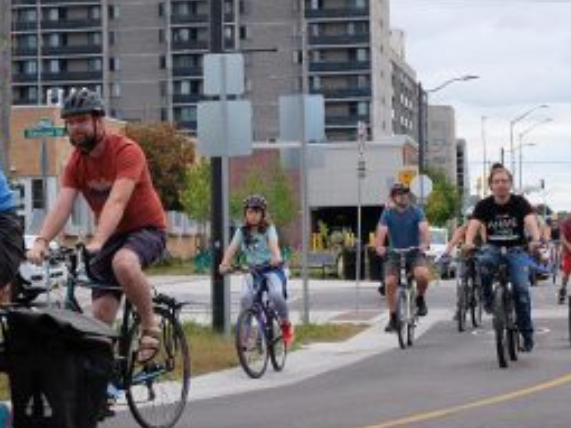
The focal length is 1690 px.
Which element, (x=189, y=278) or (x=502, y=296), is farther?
(x=189, y=278)

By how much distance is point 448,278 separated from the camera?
50.4m

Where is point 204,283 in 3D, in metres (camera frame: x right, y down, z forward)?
(-2.23, 1.92, 46.73)

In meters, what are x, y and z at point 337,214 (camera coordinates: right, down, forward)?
(2.26, 0.00, 74.77)

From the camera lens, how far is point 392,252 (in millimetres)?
20524

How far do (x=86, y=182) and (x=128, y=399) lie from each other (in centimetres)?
144

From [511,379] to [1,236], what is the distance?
9.95 meters

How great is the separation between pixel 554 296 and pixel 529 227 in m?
16.9

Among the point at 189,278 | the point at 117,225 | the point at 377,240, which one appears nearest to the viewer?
the point at 117,225

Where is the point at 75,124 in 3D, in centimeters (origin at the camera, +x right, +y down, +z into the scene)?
(-120, -51, 964)

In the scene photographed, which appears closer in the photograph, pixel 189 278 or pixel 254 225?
pixel 254 225

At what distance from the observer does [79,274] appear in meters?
10.6

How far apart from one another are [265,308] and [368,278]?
3652cm

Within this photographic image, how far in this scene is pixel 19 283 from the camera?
21.5ft

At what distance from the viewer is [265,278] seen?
52.3ft

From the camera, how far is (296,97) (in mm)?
22676

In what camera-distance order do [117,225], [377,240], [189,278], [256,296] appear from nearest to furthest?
1. [117,225]
2. [256,296]
3. [377,240]
4. [189,278]

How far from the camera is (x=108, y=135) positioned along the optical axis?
1013 centimetres

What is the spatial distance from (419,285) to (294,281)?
88.1 feet

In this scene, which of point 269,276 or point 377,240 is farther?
point 377,240

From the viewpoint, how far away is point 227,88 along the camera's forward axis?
20.7 m

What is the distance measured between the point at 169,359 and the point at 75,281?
3.61 feet

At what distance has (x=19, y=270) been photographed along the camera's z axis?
5.60 m
